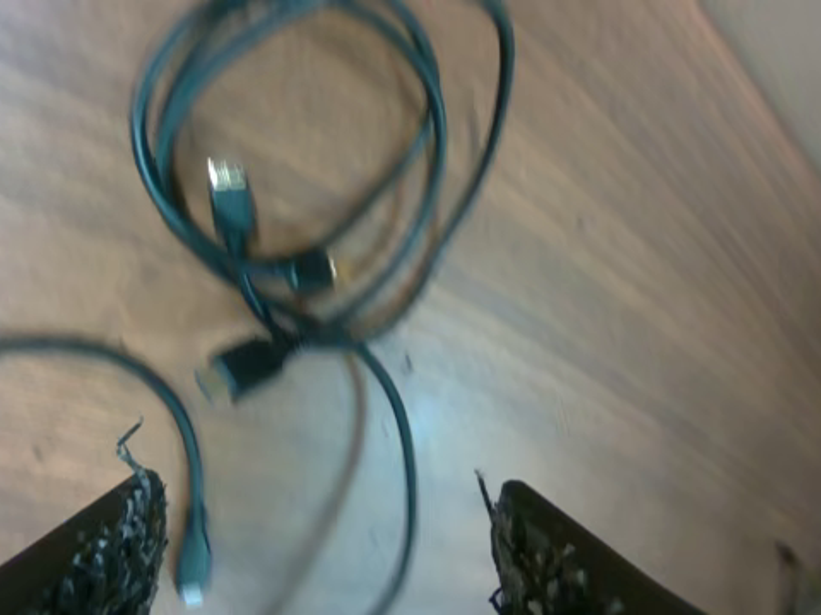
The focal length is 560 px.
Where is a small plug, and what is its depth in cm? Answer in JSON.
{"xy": [243, 366], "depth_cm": 24.7}
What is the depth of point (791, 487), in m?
0.517
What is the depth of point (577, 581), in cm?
6.6
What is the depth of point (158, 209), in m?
0.218
